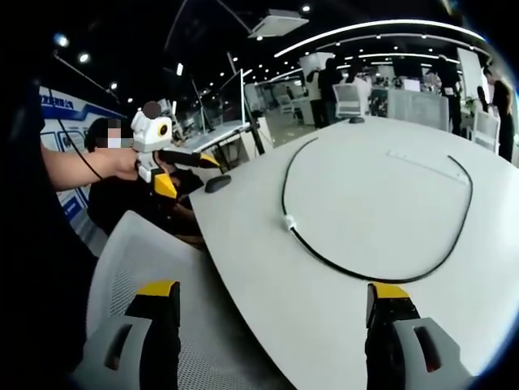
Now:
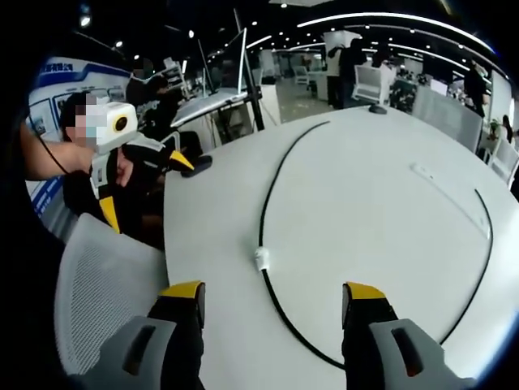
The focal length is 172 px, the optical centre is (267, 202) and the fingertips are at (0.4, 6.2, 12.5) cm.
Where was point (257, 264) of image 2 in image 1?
[286, 226]
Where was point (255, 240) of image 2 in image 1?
[280, 215]
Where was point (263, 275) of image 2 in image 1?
[293, 231]
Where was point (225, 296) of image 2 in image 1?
[265, 253]
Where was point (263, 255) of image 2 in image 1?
[290, 219]
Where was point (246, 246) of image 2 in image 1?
[274, 220]
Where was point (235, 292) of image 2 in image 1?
[273, 248]
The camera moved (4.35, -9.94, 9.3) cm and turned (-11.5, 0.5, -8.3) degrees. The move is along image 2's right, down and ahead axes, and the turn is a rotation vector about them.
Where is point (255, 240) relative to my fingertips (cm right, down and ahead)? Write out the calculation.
Same point in image 1: (280, 215)
Lens distortion: small
With the camera's turn undone = (280, 215) rotated by (11.5, -0.5, 8.3) degrees = (279, 182)
Disparity in y = 182 - 240 = -58 px
Pixels from centre = 182 - 202 = -20 px
Depth = (focal length · move down - pixels from centre · move ahead) / disparity = (172 · (-9.94) - (-20) · 9.3) / (-58) = (-1709.68 - (-186)) / (-58) = -1523.68 / (-58) = 26.3 cm
Right of the camera = (x - centre x) · depth / focal length = (255 - 267) · 26.3 / 172 = -1.8 cm
Down from the camera = (y - centre y) · depth / focal length = (240 - 202) · 26.3 / 172 = 5.8 cm
Offset = (right, down, depth) - fingertips = (-1.8, 5.8, 26.3) - (0.4, 6.2, 12.5) = (-2.2, -0.4, 13.8) cm
Is that point where the fingertips would close? no
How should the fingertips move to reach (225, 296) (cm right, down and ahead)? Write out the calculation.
Same point in image 1: (265, 253)
Lens distortion: too large to triangulate
Depth ≈ 20.5 cm
Right of the camera ≈ -5.8 cm
Down from the camera ≈ 12.9 cm
Offset = (right, down, depth) - fingertips = (-5.8, 12.9, 20.5) - (0.4, 6.2, 12.5) = (-6.2, 6.7, 8.0) cm
Is that point where the fingertips would close? no
